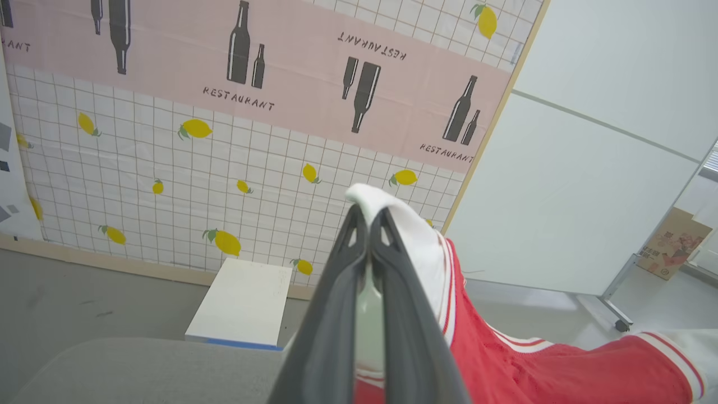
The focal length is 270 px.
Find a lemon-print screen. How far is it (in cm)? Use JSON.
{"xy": [168, 156], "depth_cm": 75.1}
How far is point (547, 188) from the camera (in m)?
1.127
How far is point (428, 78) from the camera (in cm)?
72.6
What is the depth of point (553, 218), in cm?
120.0
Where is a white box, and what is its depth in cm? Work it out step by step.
Position in the image: (242, 303)
Edges: (204, 298), (283, 311)
Size in pixels = √((283 - 204)² + (311 - 298)²) = 80 px
True size ≈ 22.6 cm
Depth = focal length × true size / size in pixels = 270 × 22.6 / 80 = 76.3 cm
